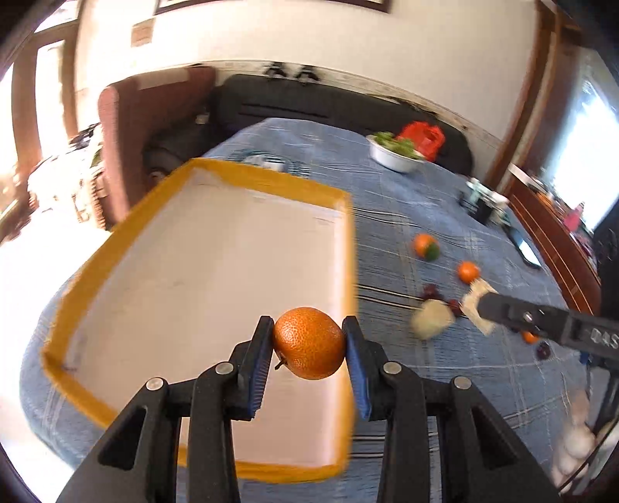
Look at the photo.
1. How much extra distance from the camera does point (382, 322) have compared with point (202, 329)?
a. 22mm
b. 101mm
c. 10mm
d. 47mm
d
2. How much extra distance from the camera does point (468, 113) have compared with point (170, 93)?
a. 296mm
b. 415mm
a
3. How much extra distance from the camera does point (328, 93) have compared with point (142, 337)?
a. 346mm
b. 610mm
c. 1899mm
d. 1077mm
d
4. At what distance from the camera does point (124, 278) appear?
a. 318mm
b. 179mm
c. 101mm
b
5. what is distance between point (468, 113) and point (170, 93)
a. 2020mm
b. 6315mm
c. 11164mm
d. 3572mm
a
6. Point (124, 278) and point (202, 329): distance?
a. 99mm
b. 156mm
a
